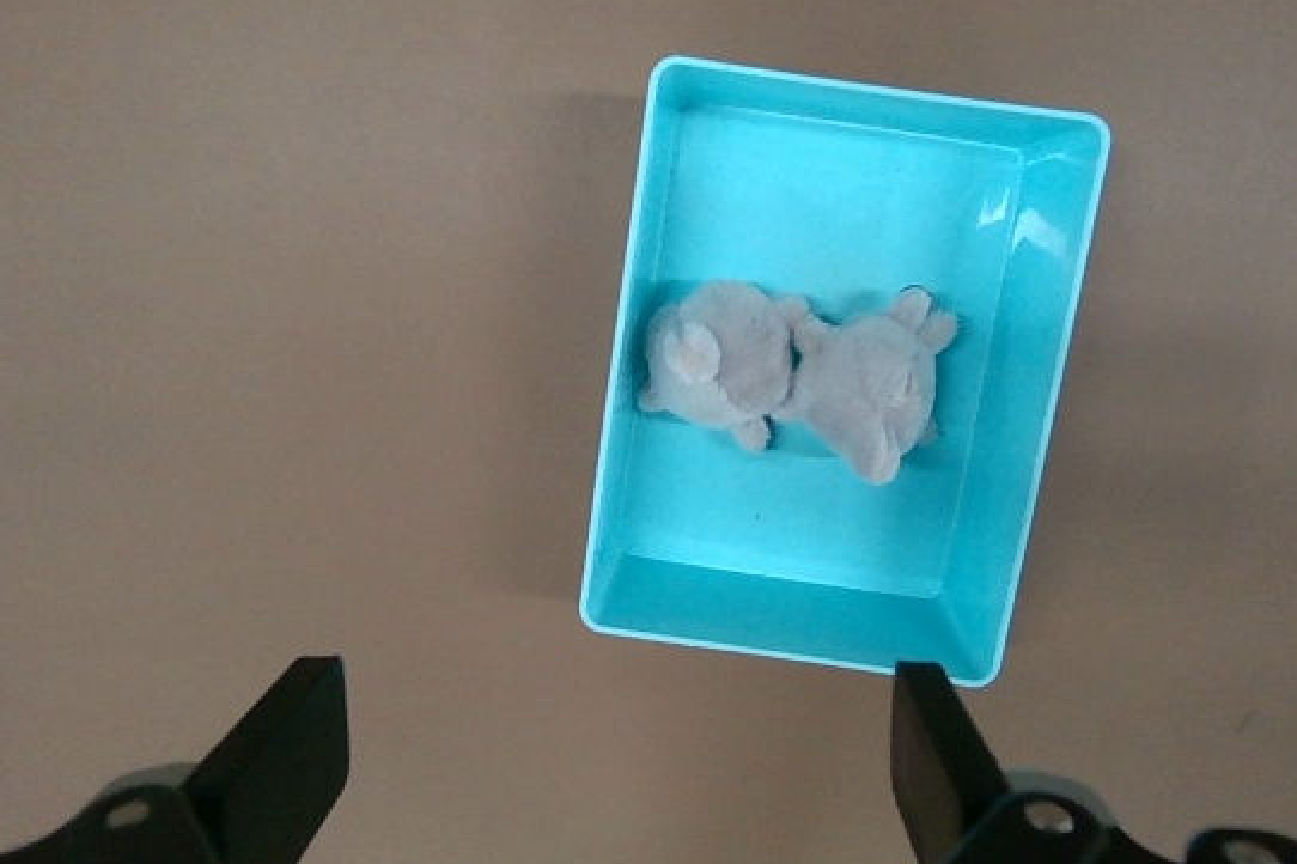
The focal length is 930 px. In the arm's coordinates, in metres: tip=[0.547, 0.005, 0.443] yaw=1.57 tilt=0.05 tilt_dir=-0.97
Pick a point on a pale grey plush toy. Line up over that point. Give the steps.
Pale grey plush toy: at (865, 379)
Going straight down, the gripper lands at: (685, 396)
Error right in the picture ≈ 0.103 m
Error up in the picture ≈ 0.009 m
Picture right, in the arm's axes = (cos(yaw), sin(yaw)) = (cos(1.57), sin(1.57)) = (0.001, 1.000)
Picture up, in the arm's axes = (-sin(yaw), cos(yaw)) = (-1.000, 0.001)
Move = error right · picture right + error up · picture up = 0.103 · (0.001, 1.000) + 0.009 · (-1.000, 0.001) = (-0.009, 0.103) m
Goal = tip + move = (0.547, 0.005) + (-0.009, 0.103) = (0.538, 0.108) m
Length of the move = √((-0.009)² + 0.103²) = 0.103 m
Lined up already (within 0.02 m)? 0.103 ≥ 0.02, so no
